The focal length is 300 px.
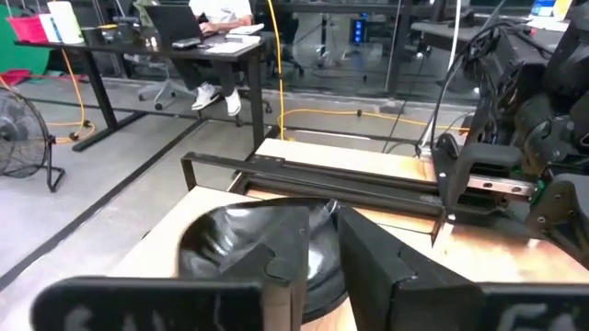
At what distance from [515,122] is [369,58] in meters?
3.361

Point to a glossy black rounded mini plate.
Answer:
[234, 244]

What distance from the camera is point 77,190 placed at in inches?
71.07

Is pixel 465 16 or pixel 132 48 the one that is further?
pixel 132 48

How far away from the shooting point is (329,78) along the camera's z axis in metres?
3.449

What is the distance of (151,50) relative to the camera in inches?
67.15

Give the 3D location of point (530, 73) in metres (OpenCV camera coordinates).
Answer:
(0.240, -0.098, 0.303)

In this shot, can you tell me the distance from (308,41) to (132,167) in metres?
2.397

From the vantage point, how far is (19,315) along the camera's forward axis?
1.133 metres

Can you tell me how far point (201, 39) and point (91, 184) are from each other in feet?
3.727

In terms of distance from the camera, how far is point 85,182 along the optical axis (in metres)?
1.878

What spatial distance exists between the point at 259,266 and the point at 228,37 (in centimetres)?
202.5

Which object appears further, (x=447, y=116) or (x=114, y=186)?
(x=447, y=116)

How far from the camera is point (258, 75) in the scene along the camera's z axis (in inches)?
72.66

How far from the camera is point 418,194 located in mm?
467

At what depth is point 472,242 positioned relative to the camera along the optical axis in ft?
1.317

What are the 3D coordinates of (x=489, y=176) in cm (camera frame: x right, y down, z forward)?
(15.3, 0.6, 23.6)

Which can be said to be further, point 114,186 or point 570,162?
point 114,186
